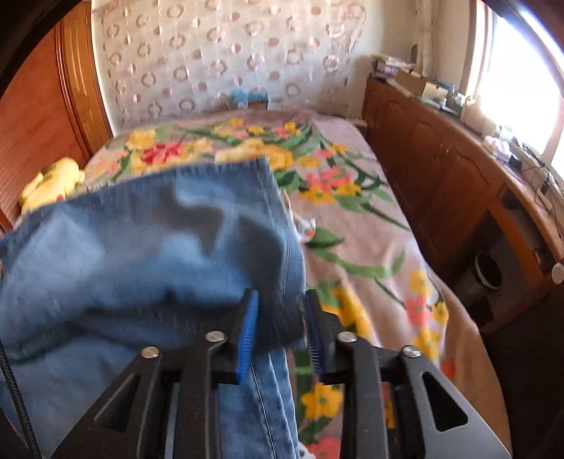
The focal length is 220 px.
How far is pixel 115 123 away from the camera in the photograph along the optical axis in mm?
1410

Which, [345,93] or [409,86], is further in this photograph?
[345,93]

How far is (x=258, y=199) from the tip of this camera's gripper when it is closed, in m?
0.127

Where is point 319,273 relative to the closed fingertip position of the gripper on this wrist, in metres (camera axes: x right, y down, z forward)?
(0.080, 0.031, 0.324)

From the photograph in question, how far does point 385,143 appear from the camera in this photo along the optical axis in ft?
4.336

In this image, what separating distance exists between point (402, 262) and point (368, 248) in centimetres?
9.3

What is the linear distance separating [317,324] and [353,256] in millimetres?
428

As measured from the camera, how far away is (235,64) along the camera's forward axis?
4.123ft

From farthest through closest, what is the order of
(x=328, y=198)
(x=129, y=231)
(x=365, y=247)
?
1. (x=328, y=198)
2. (x=365, y=247)
3. (x=129, y=231)

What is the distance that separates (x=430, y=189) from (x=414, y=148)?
10.90 inches

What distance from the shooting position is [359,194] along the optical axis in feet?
2.128

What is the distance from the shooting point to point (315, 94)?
1455 millimetres

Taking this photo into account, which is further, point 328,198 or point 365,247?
point 328,198

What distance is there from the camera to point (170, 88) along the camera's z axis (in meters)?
1.308

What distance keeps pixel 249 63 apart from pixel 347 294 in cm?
175.6

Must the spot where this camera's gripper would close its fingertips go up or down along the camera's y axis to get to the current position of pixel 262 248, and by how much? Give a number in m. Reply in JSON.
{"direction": "up", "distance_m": 0.031}

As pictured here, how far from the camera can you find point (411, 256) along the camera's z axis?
0.482m

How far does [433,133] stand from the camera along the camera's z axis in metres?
0.838

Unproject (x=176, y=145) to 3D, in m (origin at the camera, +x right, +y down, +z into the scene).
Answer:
(-0.475, -0.435, 0.849)

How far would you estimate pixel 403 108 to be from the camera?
1.022 m

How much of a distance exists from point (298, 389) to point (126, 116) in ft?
7.544

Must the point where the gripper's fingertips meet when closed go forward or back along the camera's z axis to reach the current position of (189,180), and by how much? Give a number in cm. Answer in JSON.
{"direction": "forward", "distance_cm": 10.6}

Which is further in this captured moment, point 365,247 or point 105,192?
point 365,247

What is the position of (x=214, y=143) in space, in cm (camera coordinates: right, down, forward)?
(-28.4, -41.6, 83.9)

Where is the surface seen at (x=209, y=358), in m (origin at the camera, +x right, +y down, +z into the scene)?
(-0.024, 0.039, 0.063)

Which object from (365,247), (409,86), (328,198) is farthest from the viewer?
(409,86)

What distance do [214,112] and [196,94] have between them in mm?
239
